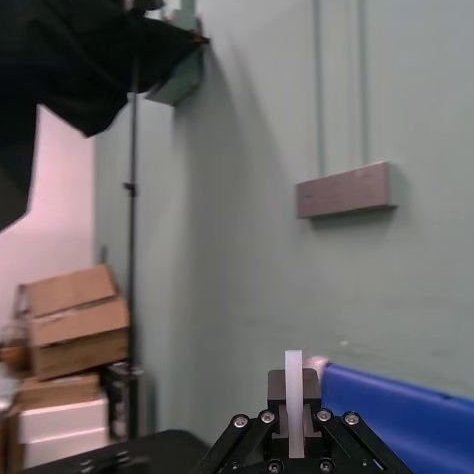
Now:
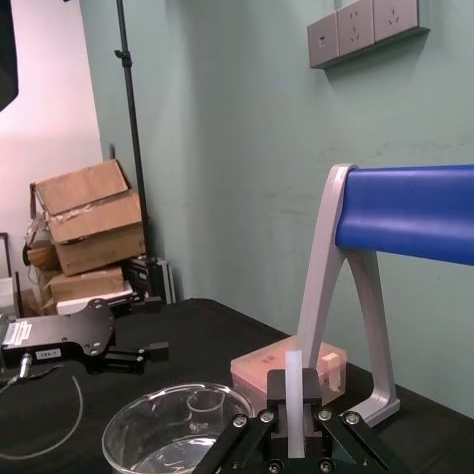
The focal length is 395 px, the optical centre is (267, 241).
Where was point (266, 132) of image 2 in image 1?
[254, 263]
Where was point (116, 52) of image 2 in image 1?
[124, 184]
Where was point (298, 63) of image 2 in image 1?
[286, 210]
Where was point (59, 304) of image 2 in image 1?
[24, 413]
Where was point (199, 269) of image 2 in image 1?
[177, 383]
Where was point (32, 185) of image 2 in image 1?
[21, 286]
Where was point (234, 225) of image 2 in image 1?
[217, 344]
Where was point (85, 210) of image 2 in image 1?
[69, 313]
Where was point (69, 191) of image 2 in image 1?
[56, 294]
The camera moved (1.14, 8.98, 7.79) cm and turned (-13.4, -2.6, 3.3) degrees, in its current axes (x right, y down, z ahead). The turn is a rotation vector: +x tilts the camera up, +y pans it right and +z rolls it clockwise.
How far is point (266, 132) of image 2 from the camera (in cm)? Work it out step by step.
In image 1: (254, 263)
Lens distortion: small
Without the rotation = (254, 263) rotated by (13.4, 2.6, -3.3) degrees = (271, 170)
Parallax in y = 170 − 132 = 38 px
Pixels from centre = 170 − 241 = -71 px
Depth = (focal length × move down − pixels from centre × move ahead) ÷ parallax = (395 × 8.98 − (-71) × 7.79) ÷ 38 = (3547.1 − (-553.09)) ÷ 38 = 4100.19 ÷ 38 = 107.9 cm
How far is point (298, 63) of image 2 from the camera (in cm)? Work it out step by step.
In image 1: (286, 210)
Lens distortion: small
Without the rotation = (286, 210) rotated by (13.4, 2.6, -3.3) degrees = (301, 112)
Parallax in y = 112 − 63 = 49 px
Pixels from centre = 112 − 241 = -129 px
Depth = (focal length × move down − pixels from centre × move ahead) ÷ parallax = (395 × 8.98 − (-129) × 7.79) ÷ 49 = (3547.1 − (-1004.91)) ÷ 49 = 4552.01 ÷ 49 = 92.9 cm
